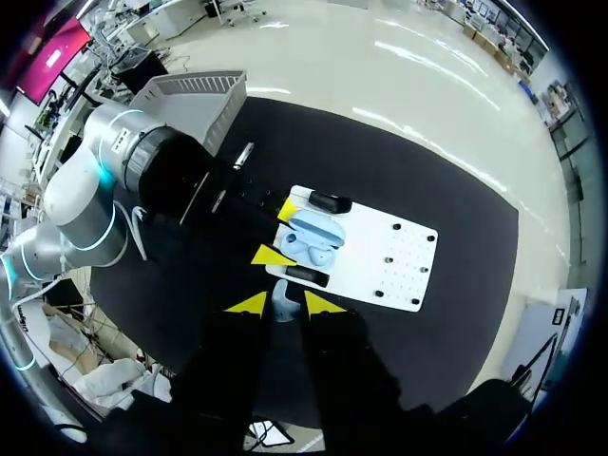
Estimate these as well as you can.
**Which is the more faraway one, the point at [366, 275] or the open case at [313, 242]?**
Looks like the point at [366, 275].

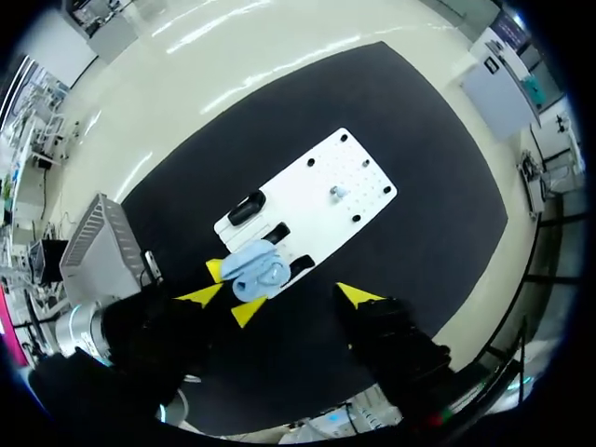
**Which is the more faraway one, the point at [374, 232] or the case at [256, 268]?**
Looks like the point at [374, 232].

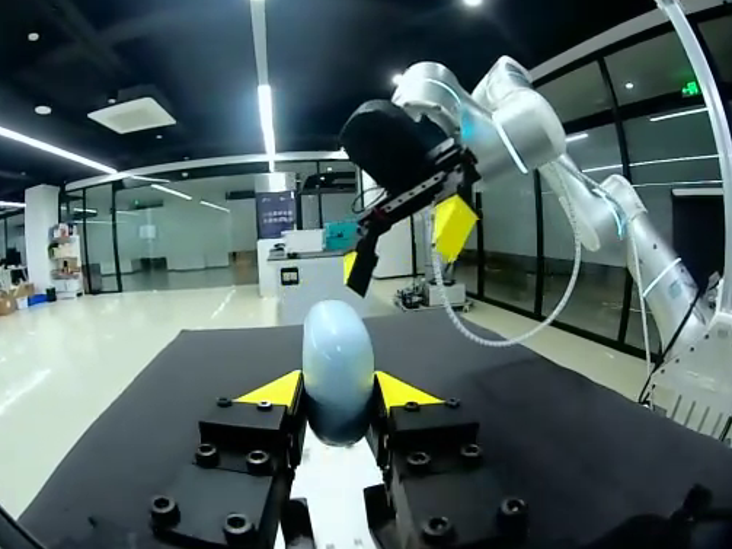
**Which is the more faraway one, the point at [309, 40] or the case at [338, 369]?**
Looks like the point at [309, 40].

